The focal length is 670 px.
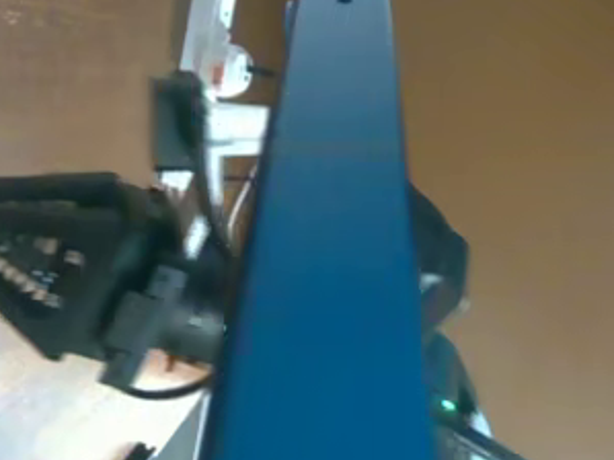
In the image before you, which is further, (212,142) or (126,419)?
(126,419)

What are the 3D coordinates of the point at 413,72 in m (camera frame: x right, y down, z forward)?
(0.162, -0.236, 0.986)

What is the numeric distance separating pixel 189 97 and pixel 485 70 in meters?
0.764

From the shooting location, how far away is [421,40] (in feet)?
3.199

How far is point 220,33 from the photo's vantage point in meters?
0.658

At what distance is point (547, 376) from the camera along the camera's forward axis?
103.3cm

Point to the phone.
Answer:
(313, 241)

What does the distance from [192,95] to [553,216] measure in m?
0.808

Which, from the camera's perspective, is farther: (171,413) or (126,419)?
(171,413)

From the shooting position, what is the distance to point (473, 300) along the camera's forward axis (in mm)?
1030

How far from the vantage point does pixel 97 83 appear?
50.7 centimetres

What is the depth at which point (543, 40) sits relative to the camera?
0.937 metres

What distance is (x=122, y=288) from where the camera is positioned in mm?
286

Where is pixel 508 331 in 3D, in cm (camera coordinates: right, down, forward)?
(31.6, 15.9, 103.1)

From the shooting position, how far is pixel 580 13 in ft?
3.023

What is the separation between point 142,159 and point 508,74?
0.582 metres

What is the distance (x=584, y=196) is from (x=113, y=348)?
843mm
